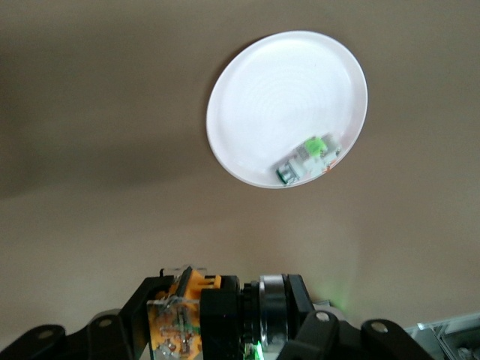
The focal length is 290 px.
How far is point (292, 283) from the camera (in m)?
0.142
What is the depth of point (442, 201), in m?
0.466
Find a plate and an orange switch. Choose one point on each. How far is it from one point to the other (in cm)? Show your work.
Plate: pixel (277, 98), depth ≈ 32.8 cm
Orange switch: pixel (196, 313), depth ≈ 12.7 cm
Gap in the image plane ≈ 16.3 cm
Depth gap = 32.8 - 12.7 = 20.1 cm
Straight-line distance = sqrt(gap in the image plane^2 + depth gap^2) = sqrt(16.3^2 + 20.1^2) = 25.9 cm
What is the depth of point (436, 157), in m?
0.412
